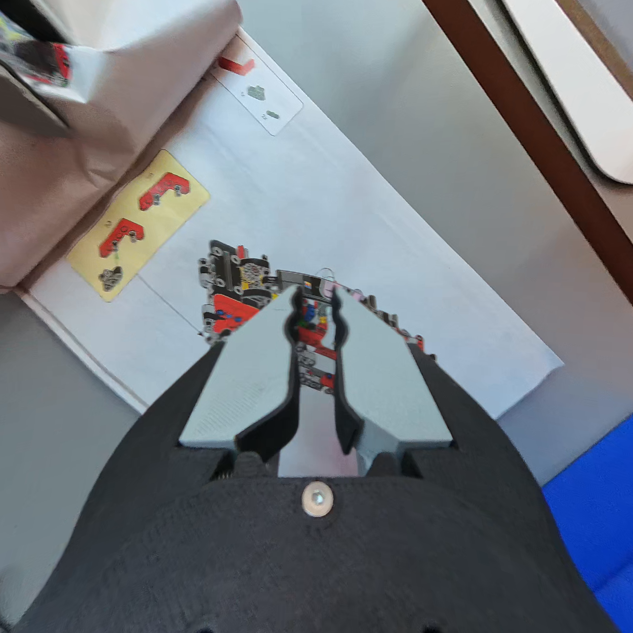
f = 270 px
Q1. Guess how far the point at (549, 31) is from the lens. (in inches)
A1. 5.7 in.

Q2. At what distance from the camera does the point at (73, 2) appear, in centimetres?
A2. 12.1 cm.

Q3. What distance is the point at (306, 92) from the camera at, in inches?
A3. 5.8 in.

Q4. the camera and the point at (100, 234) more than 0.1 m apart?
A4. Yes.

